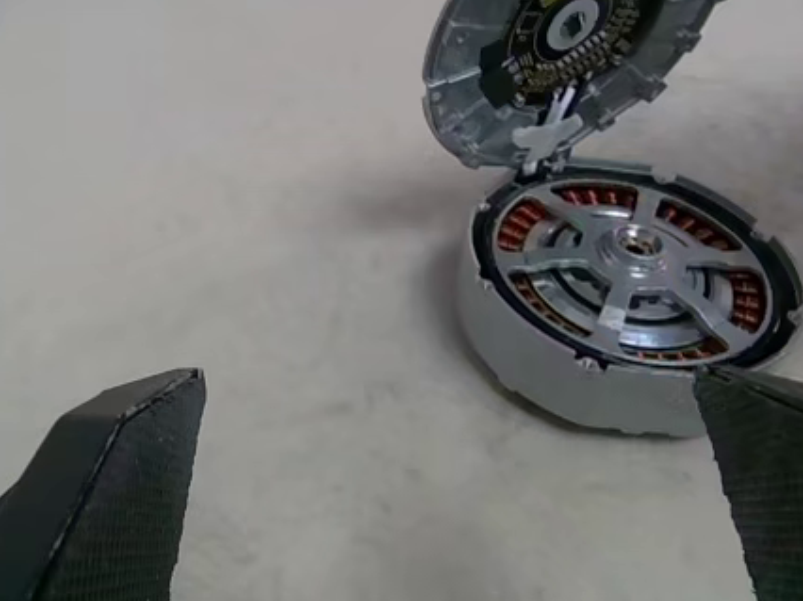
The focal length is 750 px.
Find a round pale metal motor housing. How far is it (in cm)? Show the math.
Position in the image: (613, 279)
Opposite edges: (465, 258), (790, 340)
Size in pixels = √((790 - 465)² + (340 - 258)²) = 335 px
Actual size ≈ 7.4 cm
Depth = focal length · actual size / size in pixels = 750 · 7.4 / 335 = 16.6 cm
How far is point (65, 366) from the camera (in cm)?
18.3
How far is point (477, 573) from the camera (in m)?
0.15
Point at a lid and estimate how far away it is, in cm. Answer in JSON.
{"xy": [587, 0], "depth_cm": 16.2}
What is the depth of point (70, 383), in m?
0.18
